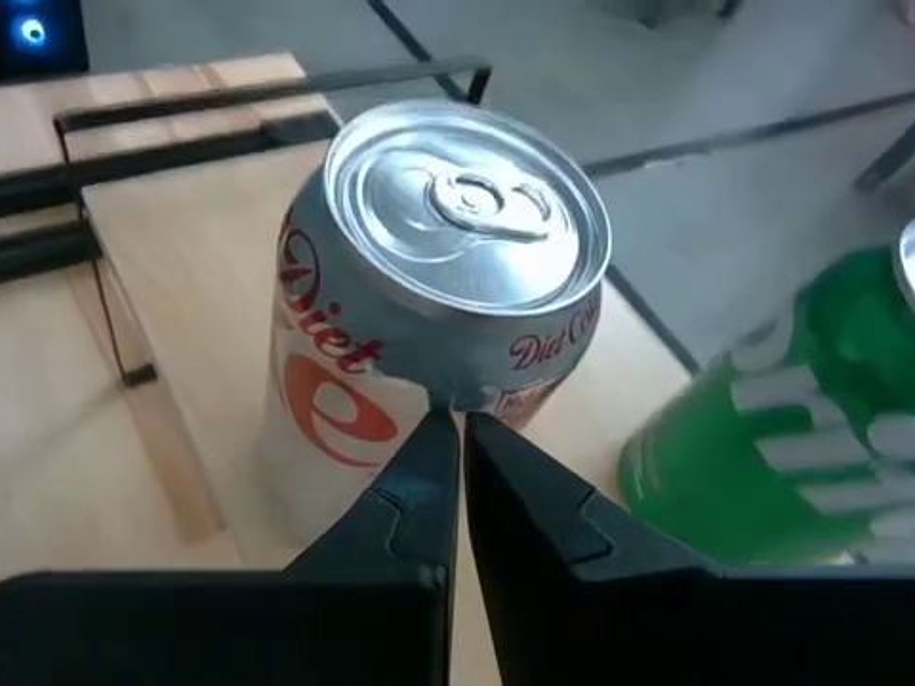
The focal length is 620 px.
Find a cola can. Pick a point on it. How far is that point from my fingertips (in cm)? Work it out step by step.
Where the fingertips would meet: pixel (473, 441), depth ≈ 10.9 cm
Cola can: pixel (445, 239), depth ≈ 12.0 cm
Ahead = object depth − fingertip depth = 12.0 − 10.9 = 1.1 cm
Right of the fingertips ≈ -0.4 cm
Down from the fingertips ≈ -3.7 cm
Distance = √(ahead² + right² + down²) = √(1.1² + (-0.4)² + (-3.7)²) = 3.9 cm
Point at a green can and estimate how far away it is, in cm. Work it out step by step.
Location: (843, 431)
Edges: (795, 301), (892, 535)
Size in pixels = √((892 − 795)² + (535 − 301)²) = 253 px
True size ≈ 6.0 cm
Distance = focal length × true size ÷ size in pixels = 620 × 6.0 ÷ 253 = 14.7 cm
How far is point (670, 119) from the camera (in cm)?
230.8
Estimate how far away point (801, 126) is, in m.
2.50
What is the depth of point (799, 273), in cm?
194.9
